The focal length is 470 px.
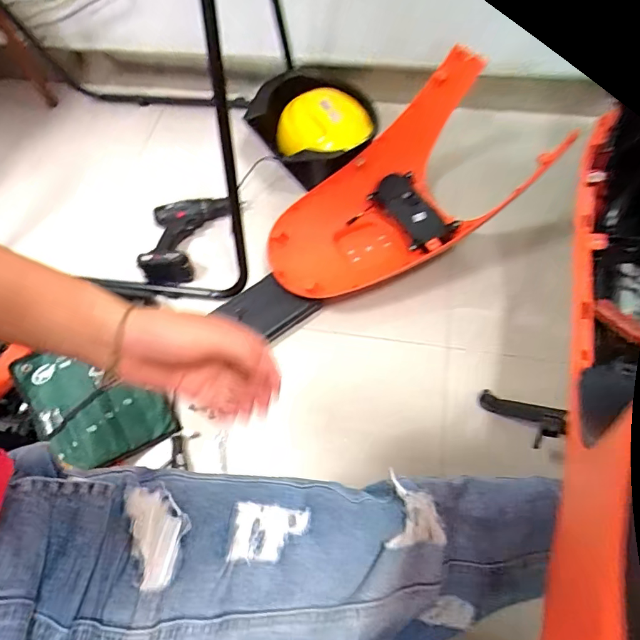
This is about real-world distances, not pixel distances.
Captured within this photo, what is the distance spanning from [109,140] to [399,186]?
0.883m

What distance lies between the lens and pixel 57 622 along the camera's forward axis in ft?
1.002

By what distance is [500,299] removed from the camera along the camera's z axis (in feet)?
3.429

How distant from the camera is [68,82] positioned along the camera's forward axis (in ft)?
3.983

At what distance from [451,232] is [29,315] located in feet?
2.375

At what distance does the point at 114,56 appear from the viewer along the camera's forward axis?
1238 mm

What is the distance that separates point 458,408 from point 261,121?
717 millimetres

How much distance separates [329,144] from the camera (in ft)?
3.066

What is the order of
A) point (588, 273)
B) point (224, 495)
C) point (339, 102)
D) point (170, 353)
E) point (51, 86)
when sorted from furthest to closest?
point (51, 86)
point (339, 102)
point (588, 273)
point (224, 495)
point (170, 353)

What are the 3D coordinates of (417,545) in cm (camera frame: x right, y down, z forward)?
(9.2, 21.4, 44.1)

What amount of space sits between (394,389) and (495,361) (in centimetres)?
18.6

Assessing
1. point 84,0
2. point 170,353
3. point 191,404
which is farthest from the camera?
point 84,0

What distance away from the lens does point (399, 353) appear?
2.839 feet

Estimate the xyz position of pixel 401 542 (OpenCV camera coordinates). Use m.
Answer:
(0.076, 0.208, 0.434)

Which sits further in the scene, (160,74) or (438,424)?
(160,74)

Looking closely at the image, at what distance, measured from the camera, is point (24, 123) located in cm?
138.2

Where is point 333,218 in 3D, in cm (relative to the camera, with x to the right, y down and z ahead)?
(2.7, -20.3, 93.5)

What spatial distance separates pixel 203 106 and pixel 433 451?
911 millimetres

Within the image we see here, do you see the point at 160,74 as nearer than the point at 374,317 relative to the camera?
No

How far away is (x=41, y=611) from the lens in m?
0.309

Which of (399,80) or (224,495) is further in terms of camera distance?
(399,80)

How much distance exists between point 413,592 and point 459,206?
2.939 feet

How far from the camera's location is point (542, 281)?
1144 mm
